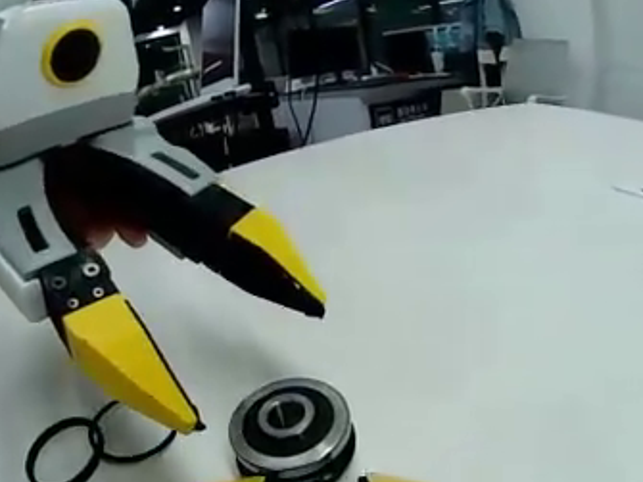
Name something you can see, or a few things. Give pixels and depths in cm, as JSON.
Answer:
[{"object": "wheel", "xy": [294, 431], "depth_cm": 11.9}]

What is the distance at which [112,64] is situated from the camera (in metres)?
0.143

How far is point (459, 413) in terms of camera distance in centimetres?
13.7

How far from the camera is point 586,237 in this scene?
246 millimetres

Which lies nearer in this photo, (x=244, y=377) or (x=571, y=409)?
(x=571, y=409)

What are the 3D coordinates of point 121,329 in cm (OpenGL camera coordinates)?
(-6.0, -2.5, -10.9)

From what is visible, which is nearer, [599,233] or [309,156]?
[599,233]

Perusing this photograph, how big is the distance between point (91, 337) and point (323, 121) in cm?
224.8

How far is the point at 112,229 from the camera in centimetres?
18.0

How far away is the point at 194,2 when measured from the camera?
409.7 centimetres

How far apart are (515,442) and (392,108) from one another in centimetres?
213.1

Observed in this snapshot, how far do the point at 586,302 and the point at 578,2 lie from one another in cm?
234.1

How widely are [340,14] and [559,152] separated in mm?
4197

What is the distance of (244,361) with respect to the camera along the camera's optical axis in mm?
186

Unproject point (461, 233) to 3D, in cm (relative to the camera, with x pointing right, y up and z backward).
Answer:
(10.0, 0.7, -27.9)

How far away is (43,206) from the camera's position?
4.92 inches

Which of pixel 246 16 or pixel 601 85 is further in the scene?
pixel 601 85

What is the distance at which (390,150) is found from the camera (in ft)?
1.791
